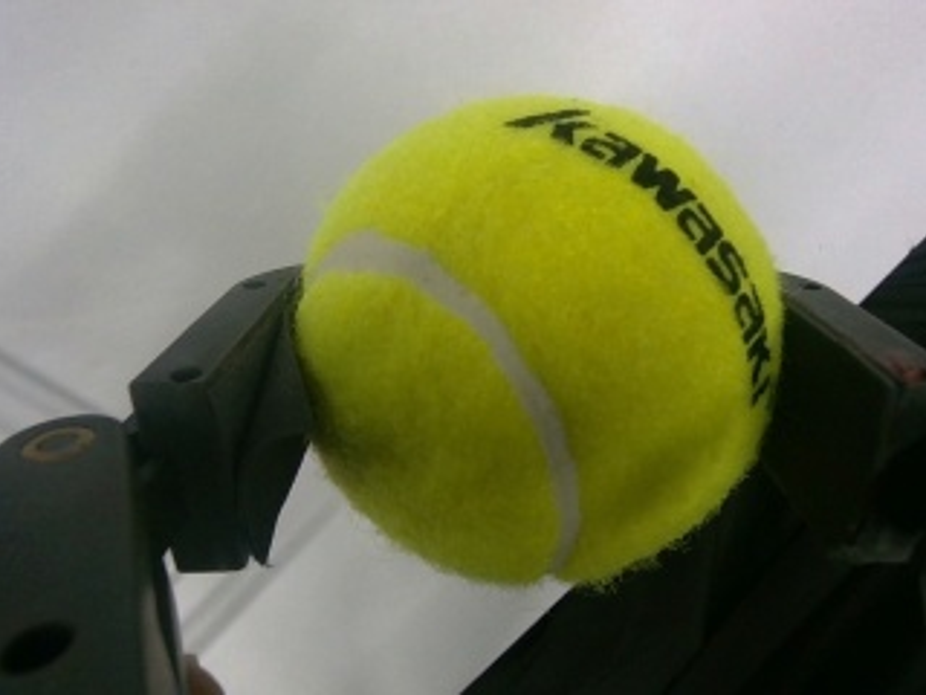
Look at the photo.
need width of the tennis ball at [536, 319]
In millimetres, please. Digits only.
71
